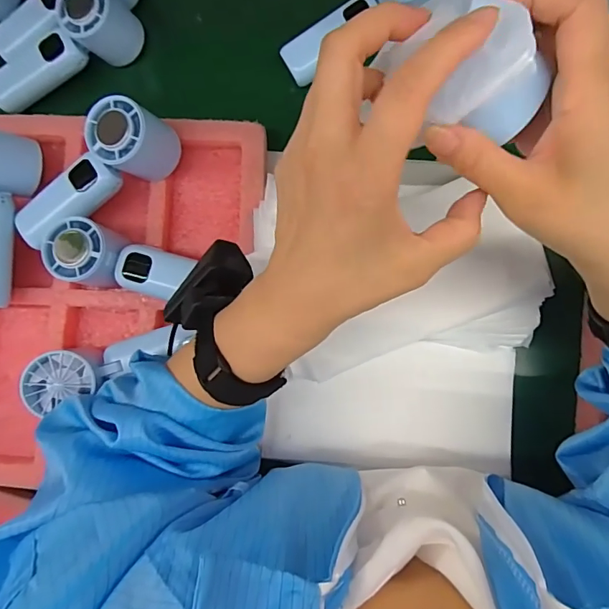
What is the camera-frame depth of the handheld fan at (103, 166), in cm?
36.6
